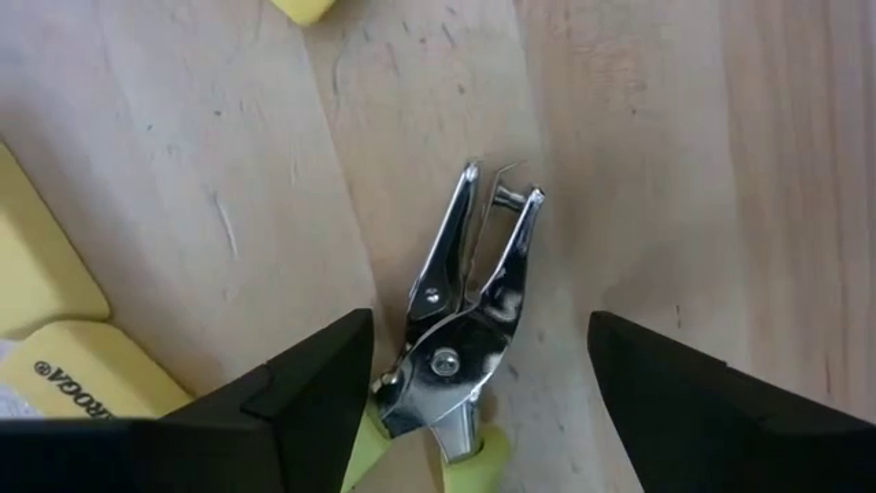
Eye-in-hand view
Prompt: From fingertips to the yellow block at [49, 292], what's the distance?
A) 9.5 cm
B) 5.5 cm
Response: A)

